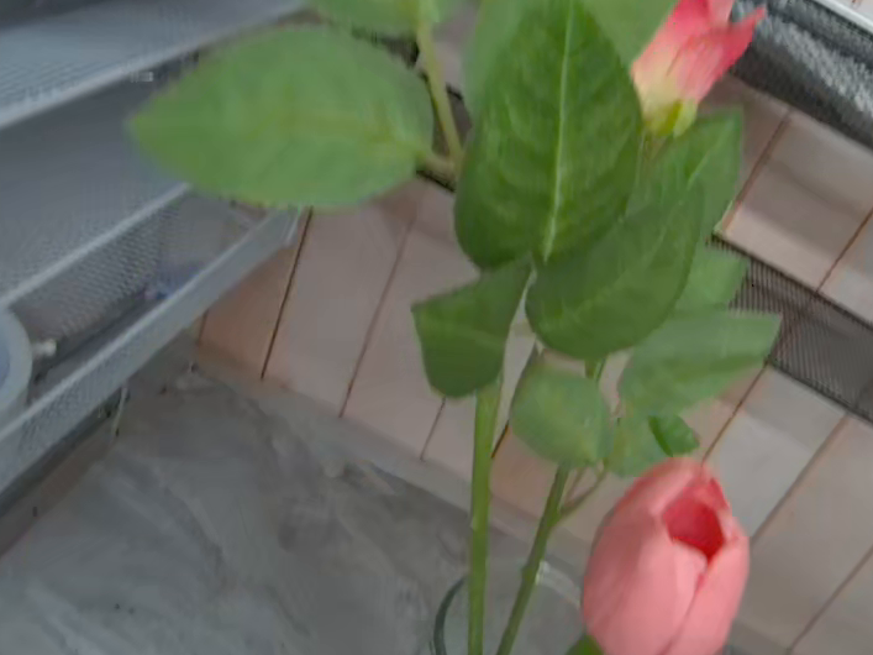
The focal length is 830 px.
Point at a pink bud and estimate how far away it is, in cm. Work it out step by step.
Location: (673, 548)
Endpoints: (594, 542), (742, 592)
Apparent size = √((742 − 594)² + (592 − 542)²) = 156 px
Physical size ≈ 3.2 cm
Depth = focal length × physical size / apparent size = 830 × 3.2 / 156 = 17.0 cm
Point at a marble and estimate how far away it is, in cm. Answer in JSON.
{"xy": [179, 645], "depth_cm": 44.8}
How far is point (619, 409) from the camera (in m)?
0.307
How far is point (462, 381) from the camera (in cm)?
19.4
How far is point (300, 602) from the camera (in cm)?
49.5
